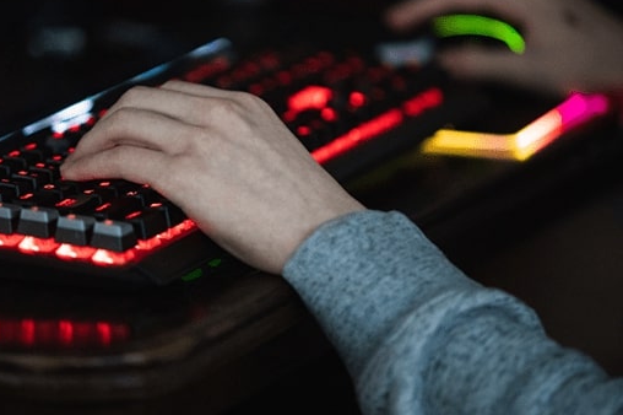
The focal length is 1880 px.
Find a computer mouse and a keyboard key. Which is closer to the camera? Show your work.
Computer mouse: pixel (449, 36), depth ≈ 139.6 cm
Keyboard key: pixel (113, 235), depth ≈ 91.2 cm
Comparison: 91.2 < 139.6
Closer: keyboard key
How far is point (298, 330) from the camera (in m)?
0.932
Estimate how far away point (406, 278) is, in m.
0.923
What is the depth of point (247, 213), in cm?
94.6
